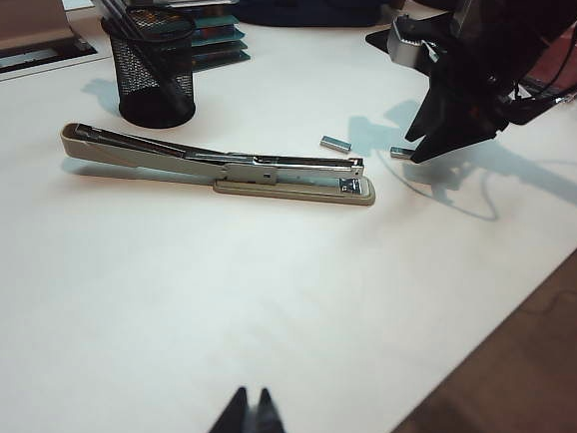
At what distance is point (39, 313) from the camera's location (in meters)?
0.327

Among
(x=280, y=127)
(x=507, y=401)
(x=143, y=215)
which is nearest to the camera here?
(x=143, y=215)

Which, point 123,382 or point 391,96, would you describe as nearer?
point 123,382

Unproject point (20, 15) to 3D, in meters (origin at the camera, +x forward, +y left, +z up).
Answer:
(0.592, 0.344, 0.258)

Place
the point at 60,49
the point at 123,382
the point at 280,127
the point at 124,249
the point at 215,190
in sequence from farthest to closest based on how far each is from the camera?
the point at 60,49 > the point at 280,127 > the point at 215,190 > the point at 124,249 > the point at 123,382

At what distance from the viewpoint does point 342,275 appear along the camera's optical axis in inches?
15.09

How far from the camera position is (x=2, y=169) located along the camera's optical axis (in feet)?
1.397

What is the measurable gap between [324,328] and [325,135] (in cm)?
26.0

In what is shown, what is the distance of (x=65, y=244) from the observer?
0.372 meters

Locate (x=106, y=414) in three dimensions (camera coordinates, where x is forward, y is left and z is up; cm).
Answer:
(28.4, 11.3, -12.3)

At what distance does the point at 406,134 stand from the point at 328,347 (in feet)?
0.930

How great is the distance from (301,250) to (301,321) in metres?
0.072

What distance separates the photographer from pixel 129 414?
0.935ft

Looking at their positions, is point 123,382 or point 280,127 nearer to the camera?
point 123,382

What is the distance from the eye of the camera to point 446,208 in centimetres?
46.2

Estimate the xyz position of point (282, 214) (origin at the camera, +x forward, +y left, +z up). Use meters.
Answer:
(0.428, 0.006, 0.002)

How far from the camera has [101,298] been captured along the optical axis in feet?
1.118

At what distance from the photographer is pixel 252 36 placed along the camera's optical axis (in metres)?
0.692

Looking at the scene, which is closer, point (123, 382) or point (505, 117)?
point (123, 382)

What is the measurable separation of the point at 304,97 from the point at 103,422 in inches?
17.12

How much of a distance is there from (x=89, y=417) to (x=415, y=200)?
1.129 feet

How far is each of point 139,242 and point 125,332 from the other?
85 millimetres

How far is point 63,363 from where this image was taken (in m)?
0.303
